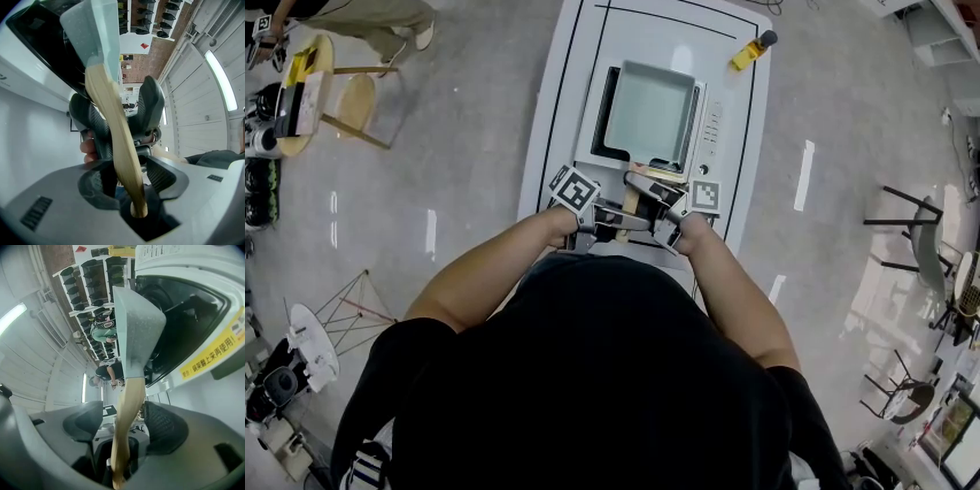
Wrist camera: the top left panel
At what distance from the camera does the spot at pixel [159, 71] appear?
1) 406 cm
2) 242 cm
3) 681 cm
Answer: 2) 242 cm
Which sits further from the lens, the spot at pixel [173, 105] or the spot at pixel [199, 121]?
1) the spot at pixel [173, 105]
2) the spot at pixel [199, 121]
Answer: 1) the spot at pixel [173, 105]
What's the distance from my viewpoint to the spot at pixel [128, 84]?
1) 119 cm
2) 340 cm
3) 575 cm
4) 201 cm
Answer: 2) 340 cm
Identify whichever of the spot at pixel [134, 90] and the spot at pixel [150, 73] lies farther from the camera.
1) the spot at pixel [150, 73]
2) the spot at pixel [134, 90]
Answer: 2) the spot at pixel [134, 90]
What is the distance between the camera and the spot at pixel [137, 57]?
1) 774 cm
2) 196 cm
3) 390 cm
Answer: 2) 196 cm
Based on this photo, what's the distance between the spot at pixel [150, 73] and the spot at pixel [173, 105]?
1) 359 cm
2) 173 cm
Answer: 2) 173 cm
